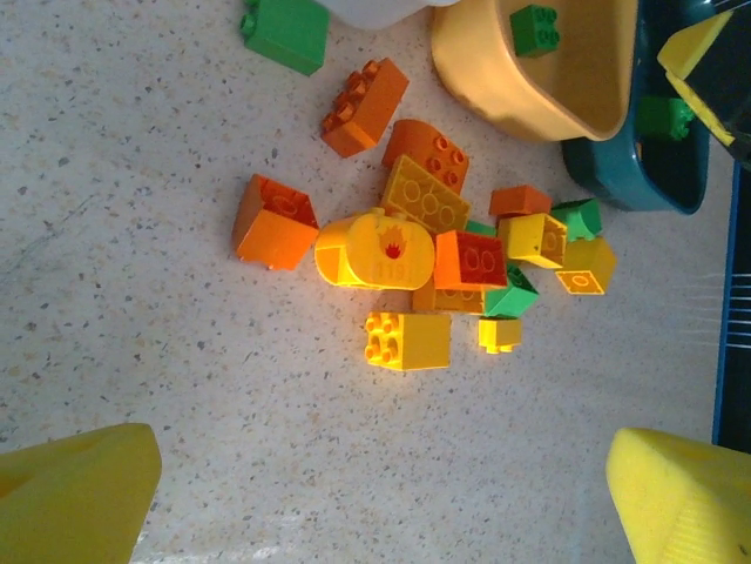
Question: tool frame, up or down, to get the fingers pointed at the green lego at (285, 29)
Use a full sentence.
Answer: To aim directly at the green lego at (285, 29), the end effector must shift, in its own frame, up.

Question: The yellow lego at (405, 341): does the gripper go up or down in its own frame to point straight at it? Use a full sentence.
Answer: In the end effector's frame, the vertical direction toward the yellow lego at (405, 341) is down.

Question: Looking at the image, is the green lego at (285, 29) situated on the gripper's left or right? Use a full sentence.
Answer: The green lego at (285, 29) is positioned to the gripper's left.

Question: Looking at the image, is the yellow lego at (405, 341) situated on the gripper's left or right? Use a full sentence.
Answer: The yellow lego at (405, 341) is positioned to the gripper's right.

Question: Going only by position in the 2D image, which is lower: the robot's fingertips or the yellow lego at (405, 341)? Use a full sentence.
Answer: The robot's fingertips are lower in the 2D image.

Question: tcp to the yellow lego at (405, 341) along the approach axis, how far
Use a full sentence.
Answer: The along-axis distance from the fingertips to the yellow lego at (405, 341) works out to 5.7 in.

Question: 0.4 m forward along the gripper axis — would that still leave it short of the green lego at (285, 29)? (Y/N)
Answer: N

